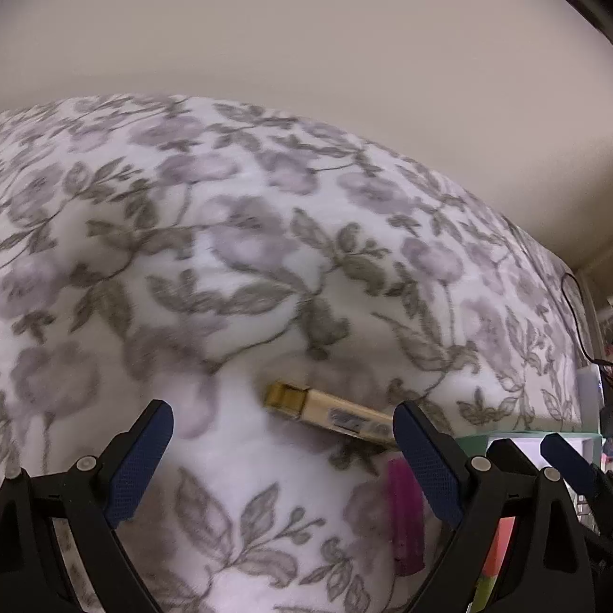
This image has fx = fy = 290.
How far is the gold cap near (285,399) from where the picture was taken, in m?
Its depth is about 0.134m.
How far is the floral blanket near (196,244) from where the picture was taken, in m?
Its depth is about 0.171m.
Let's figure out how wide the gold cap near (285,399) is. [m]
0.019m
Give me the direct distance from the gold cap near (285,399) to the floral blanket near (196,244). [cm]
Estimated: 10.9cm.
